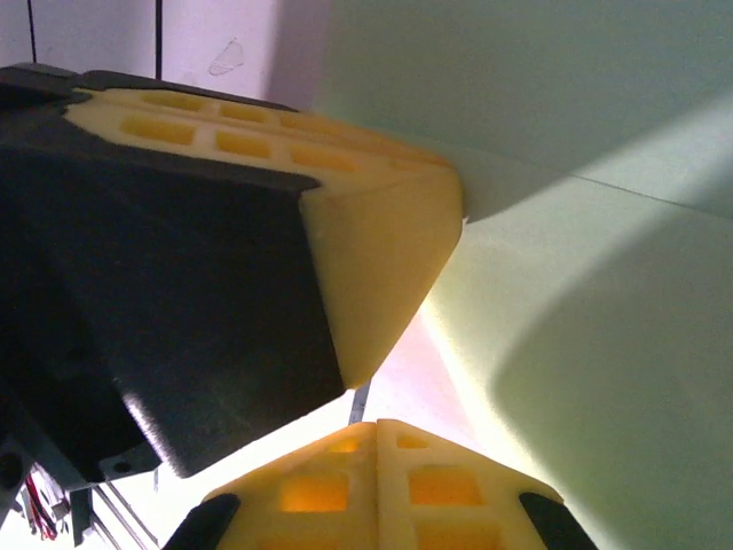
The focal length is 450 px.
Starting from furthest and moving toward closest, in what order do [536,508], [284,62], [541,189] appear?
[284,62], [541,189], [536,508]

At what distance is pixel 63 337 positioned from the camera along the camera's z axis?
0.207 feet

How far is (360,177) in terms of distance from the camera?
2.57 inches

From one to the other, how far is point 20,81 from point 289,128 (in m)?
0.04

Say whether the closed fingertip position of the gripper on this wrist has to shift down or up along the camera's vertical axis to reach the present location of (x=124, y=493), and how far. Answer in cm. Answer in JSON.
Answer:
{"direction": "down", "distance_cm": 8.2}

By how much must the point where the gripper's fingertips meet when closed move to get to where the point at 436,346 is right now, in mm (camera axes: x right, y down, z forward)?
(14, -19, 9)

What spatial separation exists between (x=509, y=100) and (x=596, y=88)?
0.047 feet

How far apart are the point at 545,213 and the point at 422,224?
2.4 cm

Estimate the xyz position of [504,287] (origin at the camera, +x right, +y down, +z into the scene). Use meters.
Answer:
(0.027, 0.001, 0.089)

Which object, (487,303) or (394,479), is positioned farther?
(487,303)

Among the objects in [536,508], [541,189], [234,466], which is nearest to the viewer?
[536,508]

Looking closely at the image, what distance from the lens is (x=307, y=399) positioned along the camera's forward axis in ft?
0.24

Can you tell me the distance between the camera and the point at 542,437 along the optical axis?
91 millimetres

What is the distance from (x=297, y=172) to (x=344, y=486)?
0.05 metres

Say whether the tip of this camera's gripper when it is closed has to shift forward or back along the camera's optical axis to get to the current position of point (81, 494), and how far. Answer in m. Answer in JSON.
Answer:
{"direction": "forward", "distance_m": 0.189}

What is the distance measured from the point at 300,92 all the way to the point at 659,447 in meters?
0.11

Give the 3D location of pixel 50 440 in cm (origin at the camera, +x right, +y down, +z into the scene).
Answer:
(-5.0, 2.6, 7.1)

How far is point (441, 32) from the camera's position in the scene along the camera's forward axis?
8.6 cm

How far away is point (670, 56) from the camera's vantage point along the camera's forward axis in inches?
2.60

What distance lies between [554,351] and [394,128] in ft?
0.18

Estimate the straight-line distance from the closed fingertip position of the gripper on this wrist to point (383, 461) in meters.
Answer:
0.02

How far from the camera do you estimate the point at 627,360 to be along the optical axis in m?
0.08

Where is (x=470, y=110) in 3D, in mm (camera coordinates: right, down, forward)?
(20, -32, 86)

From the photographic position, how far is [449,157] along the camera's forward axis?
0.296 ft

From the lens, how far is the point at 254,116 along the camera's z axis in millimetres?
86

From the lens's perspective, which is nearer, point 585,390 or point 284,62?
point 585,390

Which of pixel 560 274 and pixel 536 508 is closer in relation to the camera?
pixel 536 508
